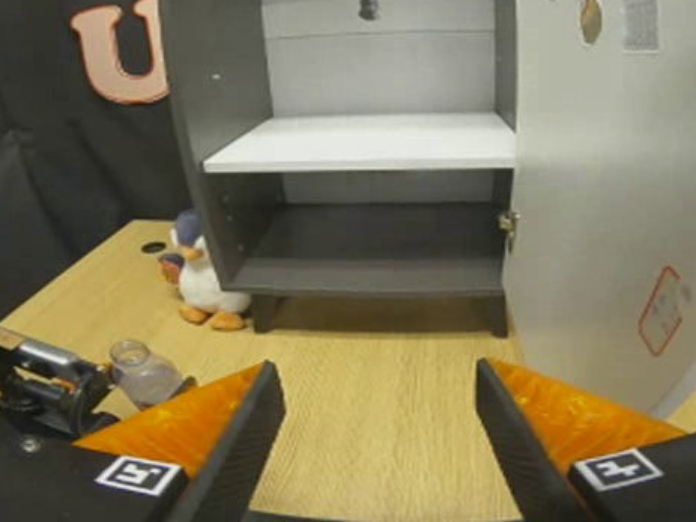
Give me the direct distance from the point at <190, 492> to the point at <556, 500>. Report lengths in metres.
0.076 metres

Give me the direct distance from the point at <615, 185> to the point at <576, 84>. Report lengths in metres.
0.100 metres

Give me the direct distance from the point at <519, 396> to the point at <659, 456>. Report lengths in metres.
0.057 metres

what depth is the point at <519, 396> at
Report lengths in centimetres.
12.3 centimetres

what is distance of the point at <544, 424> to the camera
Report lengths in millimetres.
104 millimetres

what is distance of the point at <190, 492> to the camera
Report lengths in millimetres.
79 millimetres

